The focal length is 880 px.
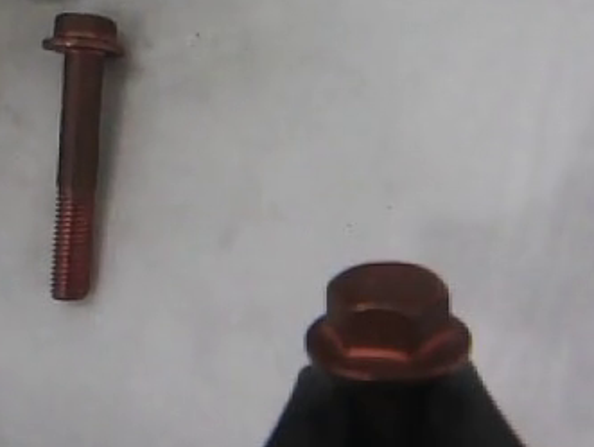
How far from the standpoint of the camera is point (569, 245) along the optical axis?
0.228m

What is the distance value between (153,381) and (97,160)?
6.1cm

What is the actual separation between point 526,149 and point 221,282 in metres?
0.089

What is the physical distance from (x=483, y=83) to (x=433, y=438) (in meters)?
0.154

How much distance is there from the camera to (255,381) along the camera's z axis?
0.782ft

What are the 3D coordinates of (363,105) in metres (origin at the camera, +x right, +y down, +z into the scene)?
(0.018, -0.032, 0.236)

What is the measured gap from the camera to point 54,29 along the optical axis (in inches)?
9.25

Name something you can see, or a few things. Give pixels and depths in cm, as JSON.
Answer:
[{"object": "copper bolt", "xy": [388, 325], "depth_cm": 9.7}]

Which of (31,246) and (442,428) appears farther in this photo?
(31,246)

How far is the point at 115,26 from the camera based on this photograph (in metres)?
0.239

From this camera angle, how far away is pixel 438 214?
23.3cm

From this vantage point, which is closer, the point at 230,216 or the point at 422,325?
the point at 422,325

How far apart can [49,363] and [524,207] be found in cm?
13.3

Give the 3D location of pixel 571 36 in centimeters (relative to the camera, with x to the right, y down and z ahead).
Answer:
(7.4, -5.0, 22.9)

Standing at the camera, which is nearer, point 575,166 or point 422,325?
point 422,325

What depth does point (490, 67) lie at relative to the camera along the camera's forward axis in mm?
232

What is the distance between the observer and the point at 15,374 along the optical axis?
0.247 meters

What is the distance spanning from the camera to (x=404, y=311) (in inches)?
3.81
